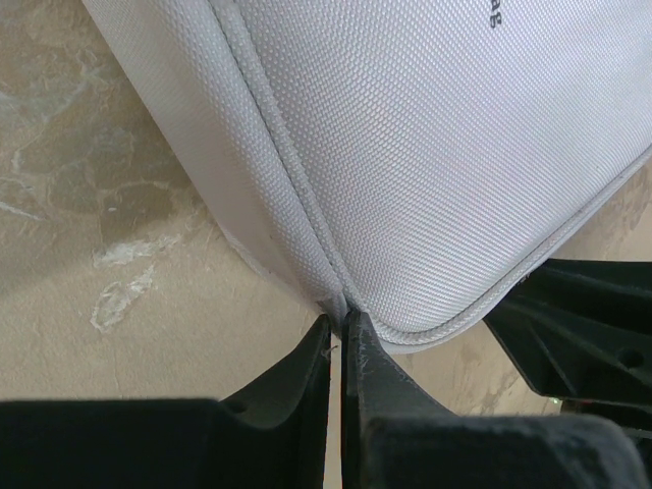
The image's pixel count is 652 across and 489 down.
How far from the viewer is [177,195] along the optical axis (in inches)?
7.53

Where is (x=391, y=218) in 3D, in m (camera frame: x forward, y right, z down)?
(0.139, 0.021, -0.008)

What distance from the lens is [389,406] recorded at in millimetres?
34

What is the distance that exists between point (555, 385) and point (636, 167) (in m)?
0.120

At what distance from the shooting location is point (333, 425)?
41 millimetres

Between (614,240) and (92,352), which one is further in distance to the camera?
(614,240)

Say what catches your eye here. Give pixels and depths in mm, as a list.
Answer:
- kit [459,143]: 145 mm

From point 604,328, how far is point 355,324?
0.114m

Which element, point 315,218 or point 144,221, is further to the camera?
point 144,221

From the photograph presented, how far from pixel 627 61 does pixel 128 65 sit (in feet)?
0.662

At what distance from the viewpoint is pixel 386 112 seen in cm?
12.8

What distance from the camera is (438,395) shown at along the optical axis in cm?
33.0

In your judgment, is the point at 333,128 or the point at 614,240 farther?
the point at 614,240

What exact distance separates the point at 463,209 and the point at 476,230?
0.012m

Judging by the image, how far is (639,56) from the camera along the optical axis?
18.6cm

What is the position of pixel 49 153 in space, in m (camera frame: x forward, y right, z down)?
(0.165, -0.098, -0.032)

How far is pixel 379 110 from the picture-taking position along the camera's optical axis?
0.127 metres

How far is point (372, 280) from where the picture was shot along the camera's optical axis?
5.65 inches
